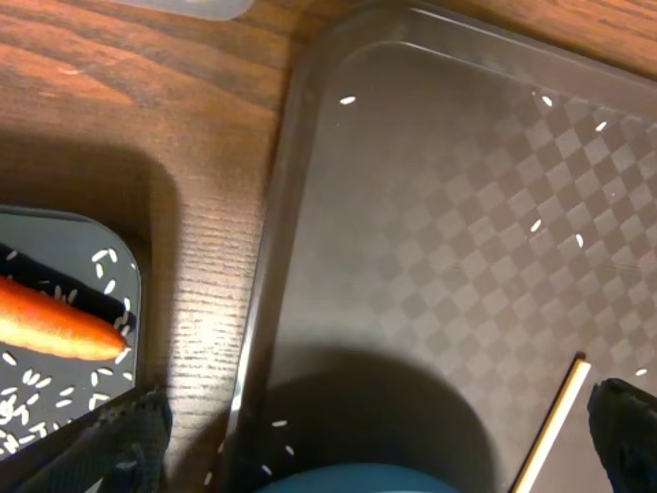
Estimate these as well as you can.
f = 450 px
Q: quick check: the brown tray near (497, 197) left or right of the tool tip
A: right
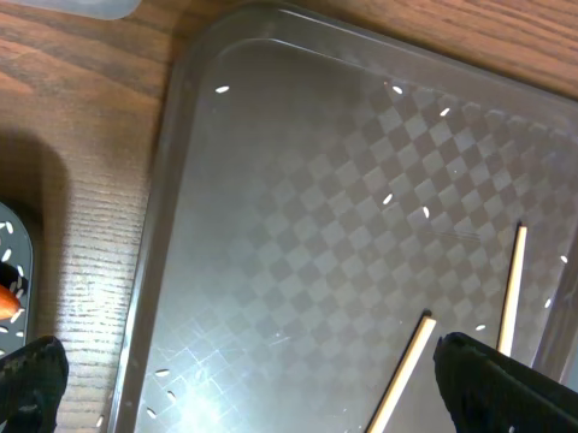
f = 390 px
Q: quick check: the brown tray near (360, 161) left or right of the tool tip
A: right
